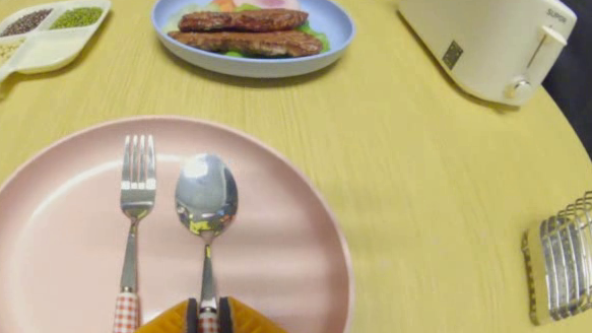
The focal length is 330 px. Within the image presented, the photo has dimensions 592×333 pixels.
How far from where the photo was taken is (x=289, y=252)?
0.167m

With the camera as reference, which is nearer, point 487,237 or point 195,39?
point 487,237

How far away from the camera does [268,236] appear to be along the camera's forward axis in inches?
6.73

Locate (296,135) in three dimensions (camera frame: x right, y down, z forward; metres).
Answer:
(0.000, -0.025, 0.236)

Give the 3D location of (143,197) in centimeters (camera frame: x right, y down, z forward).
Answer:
(-8.4, 2.0, 16.8)

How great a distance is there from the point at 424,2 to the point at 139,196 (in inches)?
15.78

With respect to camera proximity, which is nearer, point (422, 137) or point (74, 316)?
point (74, 316)

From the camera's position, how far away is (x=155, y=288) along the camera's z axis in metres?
0.140

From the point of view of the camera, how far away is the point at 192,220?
165 millimetres

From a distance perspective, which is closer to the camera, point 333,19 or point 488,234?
point 488,234

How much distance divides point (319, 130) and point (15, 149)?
0.230 meters

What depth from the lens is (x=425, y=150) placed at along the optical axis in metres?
0.256

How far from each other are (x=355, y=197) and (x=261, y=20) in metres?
0.183

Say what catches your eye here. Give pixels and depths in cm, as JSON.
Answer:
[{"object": "pink plate", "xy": [51, 267], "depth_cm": 12.9}, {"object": "spoon", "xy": [206, 196], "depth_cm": 17.1}]

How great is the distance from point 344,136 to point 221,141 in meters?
0.101

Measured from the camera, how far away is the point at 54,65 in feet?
0.699

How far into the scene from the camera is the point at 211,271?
0.495 feet

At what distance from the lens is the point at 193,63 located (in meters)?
0.242
